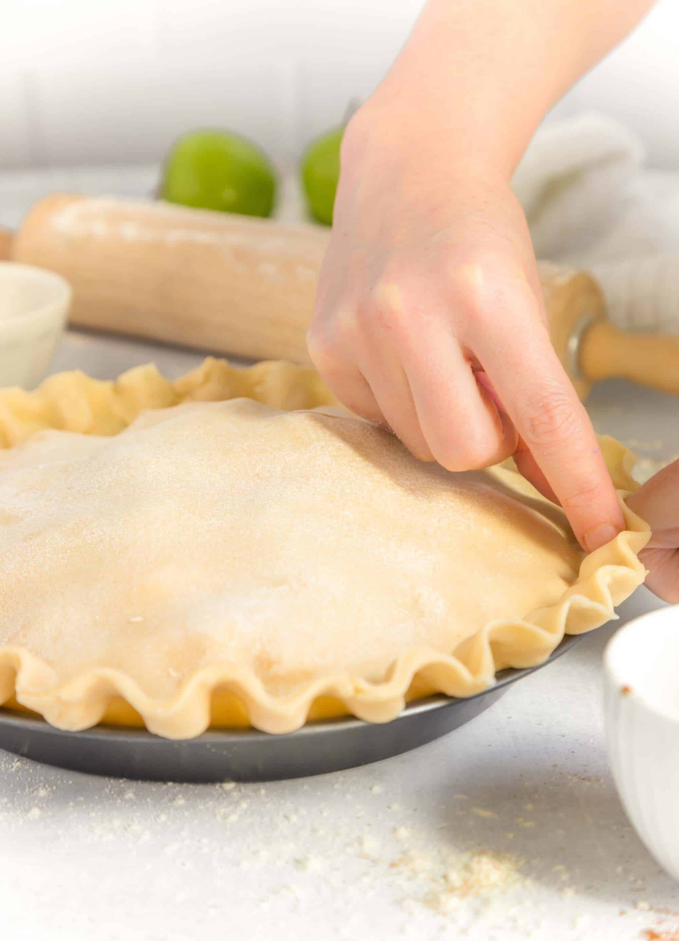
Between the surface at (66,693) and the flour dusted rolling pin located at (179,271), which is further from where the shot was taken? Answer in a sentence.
The flour dusted rolling pin located at (179,271) is further away.
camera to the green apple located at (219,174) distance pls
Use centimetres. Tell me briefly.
About 95.7 centimetres.
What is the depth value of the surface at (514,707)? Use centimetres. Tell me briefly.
Depth: 48.4 centimetres.
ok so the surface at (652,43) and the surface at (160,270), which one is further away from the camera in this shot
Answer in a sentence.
The surface at (652,43) is deeper.
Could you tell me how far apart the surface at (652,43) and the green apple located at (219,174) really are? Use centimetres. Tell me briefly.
Estimated: 45.2 centimetres.
